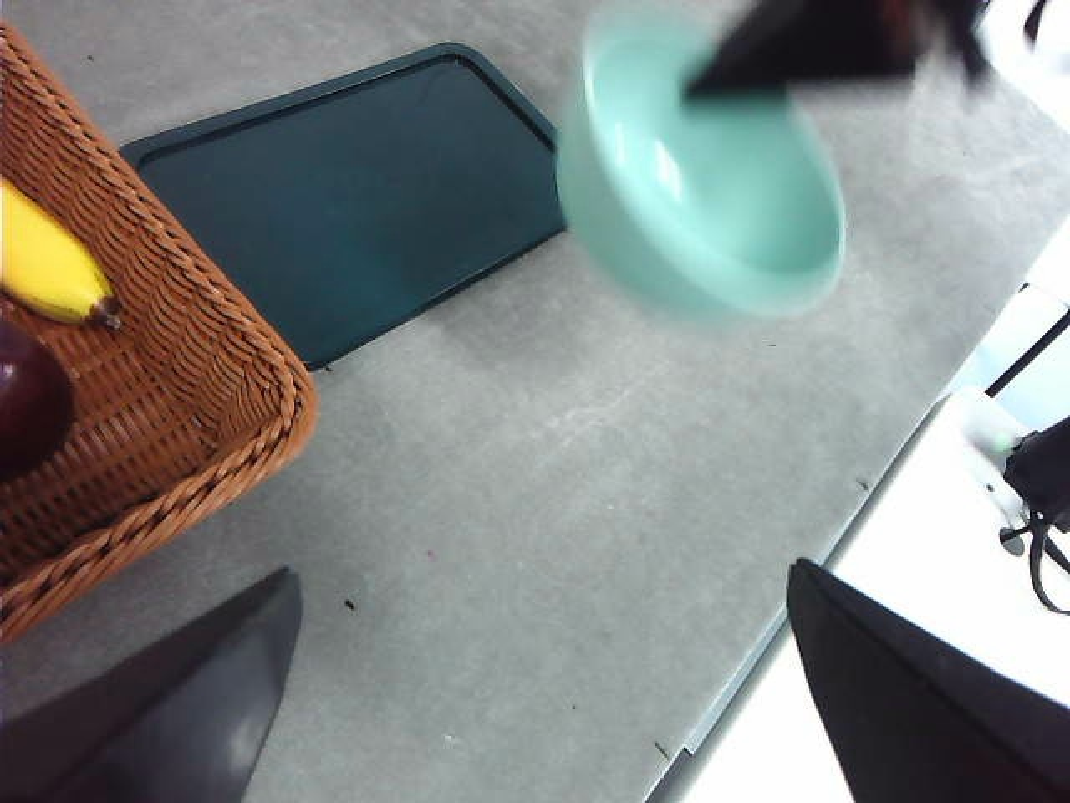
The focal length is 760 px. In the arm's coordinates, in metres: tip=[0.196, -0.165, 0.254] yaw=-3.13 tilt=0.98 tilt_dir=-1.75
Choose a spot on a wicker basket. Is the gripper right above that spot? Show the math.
Wicker basket: at (194, 402)
Where the gripper would land: (393, 790)
Offset right in the image ≈ -0.109 m
Offset up in the image ≈ 0.150 m
Image right, in the arm's axes = (cos(yaw), sin(yaw)) = (cos(-3.13), sin(-3.13)) = (-1.000, -0.012)
Image up, in the arm's axes = (-sin(yaw), cos(yaw)) = (0.012, -1.000)
Move = offset right × image right + offset up × image up = -0.109 × (-1.000, -0.012) + 0.150 × (0.012, -1.000) = (0.111, -0.149) m
Goal = tip + move = (0.196, -0.165) + (0.111, -0.149) = (0.307, -0.314) m
Length of the move = √(0.111² + (-0.149)²) = 0.186 m
Lined up (within 0.02 m)? 0.186 ≥ 0.02, so no
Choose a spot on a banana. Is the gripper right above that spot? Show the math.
Banana: at (50, 271)
Where the gripper would land: (393, 790)
Offset right in the image ≈ -0.168 m
Offset up in the image ≈ 0.179 m
Image right, in the arm's axes = (cos(yaw), sin(yaw)) = (cos(-3.13), sin(-3.13)) = (-1.000, -0.012)
Image up, in the arm's axes = (-sin(yaw), cos(yaw)) = (0.012, -1.000)
Move = offset right × image right + offset up × image up = -0.168 × (-1.000, -0.012) + 0.179 × (0.012, -1.000) = (0.170, -0.177) m
Goal = tip + move = (0.196, -0.165) + (0.170, -0.177) = (0.366, -0.342) m
Length of the move = √(0.170² + (-0.177)²) = 0.245 m
Lined up (within 0.02 m)? 0.245 ≥ 0.02, so no
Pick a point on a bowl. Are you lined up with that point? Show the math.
Bowl: at (708, 201)
Where the gripper would land: (393, 790)
Offset right in the image ≈ 0.116 m
Offset up in the image ≈ 0.254 m
Image right, in the arm's axes = (cos(yaw), sin(yaw)) = (cos(-3.13), sin(-3.13)) = (-1.000, -0.012)
Image up, in the arm's axes = (-sin(yaw), cos(yaw)) = (0.012, -1.000)
Move = offset right × image right + offset up × image up = 0.116 × (-1.000, -0.012) + 0.254 × (0.012, -1.000) = (-0.113, -0.255) m
Goal = tip + move = (0.196, -0.165) + (-0.113, -0.255) = (0.083, -0.420) m
Length of the move = √((-0.113)² + (-0.255)²) = 0.279 m
Lined up (within 0.02 m)? 0.279 ≥ 0.02, so no
